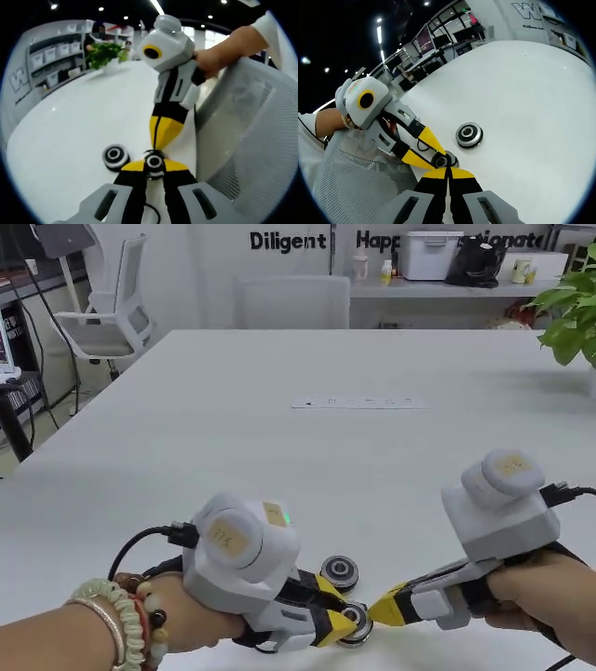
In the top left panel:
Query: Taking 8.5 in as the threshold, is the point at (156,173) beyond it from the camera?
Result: No.
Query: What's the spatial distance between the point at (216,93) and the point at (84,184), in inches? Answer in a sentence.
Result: The Euclidean distance from the point at (216,93) to the point at (84,184) measures 13.0 in.
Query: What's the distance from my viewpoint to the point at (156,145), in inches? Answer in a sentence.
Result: From the lens, the point at (156,145) is about 5.0 in away.
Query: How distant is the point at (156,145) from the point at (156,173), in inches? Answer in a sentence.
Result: The distance from the point at (156,173) to the point at (156,145) is 1.5 in.
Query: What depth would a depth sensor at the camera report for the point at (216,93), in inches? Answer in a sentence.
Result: By my estimate, the point at (216,93) is 8.0 in from the camera.
